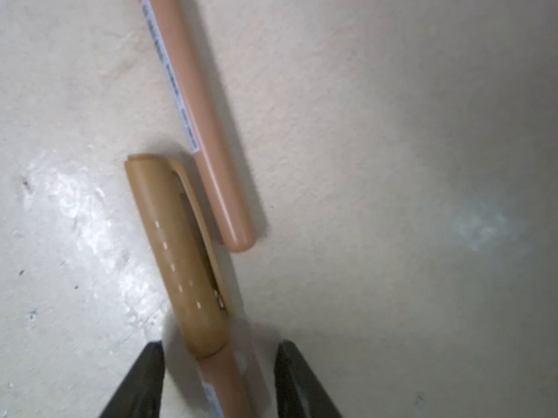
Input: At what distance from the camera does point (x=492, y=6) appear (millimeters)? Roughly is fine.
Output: Approximately 97 mm
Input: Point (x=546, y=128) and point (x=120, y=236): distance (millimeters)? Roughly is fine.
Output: Approximately 130 mm
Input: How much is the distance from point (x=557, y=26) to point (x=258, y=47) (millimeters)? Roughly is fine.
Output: Approximately 82 mm
